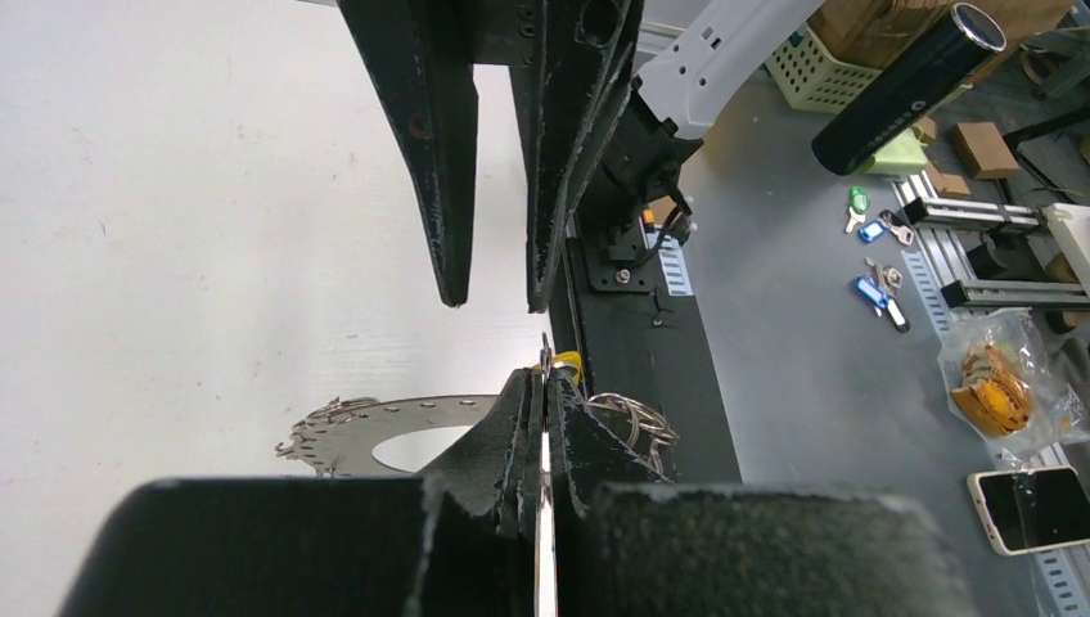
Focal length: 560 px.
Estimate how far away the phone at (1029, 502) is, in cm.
58.1
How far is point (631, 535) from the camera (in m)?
0.032
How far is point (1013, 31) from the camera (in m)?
0.650
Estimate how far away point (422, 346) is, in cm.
45.7
